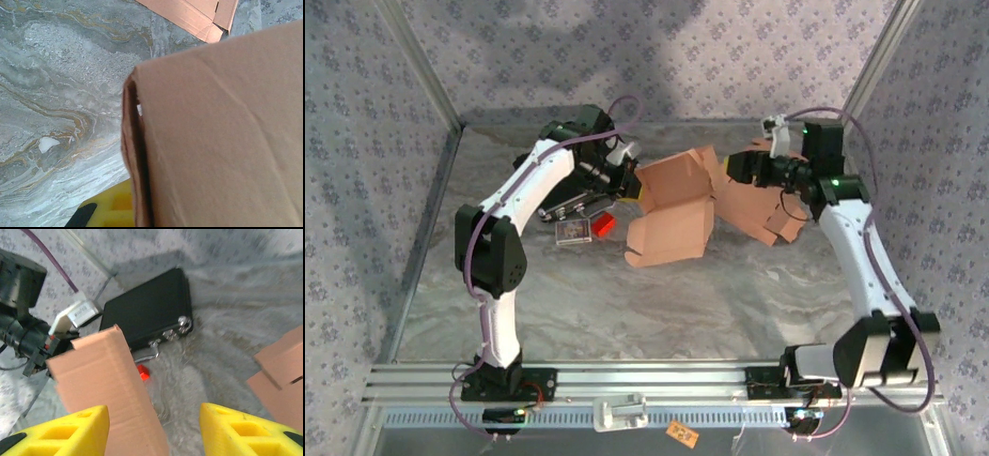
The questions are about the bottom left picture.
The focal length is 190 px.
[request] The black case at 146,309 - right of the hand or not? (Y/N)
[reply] N.
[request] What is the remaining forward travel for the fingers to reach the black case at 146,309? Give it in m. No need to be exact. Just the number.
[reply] 0.42
